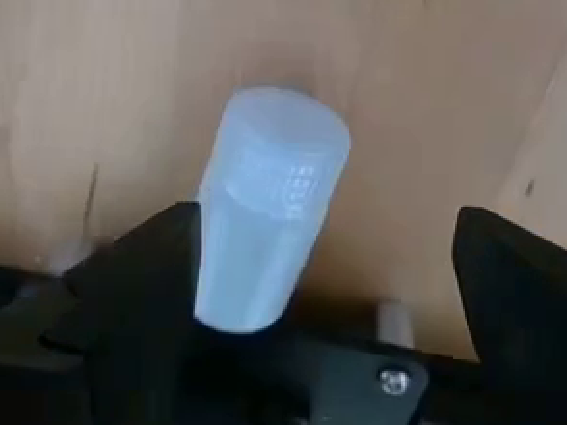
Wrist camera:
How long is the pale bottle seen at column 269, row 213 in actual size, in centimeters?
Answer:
6.9
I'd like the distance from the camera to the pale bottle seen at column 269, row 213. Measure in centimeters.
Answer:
15.4
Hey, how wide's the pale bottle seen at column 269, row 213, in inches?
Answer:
1.3
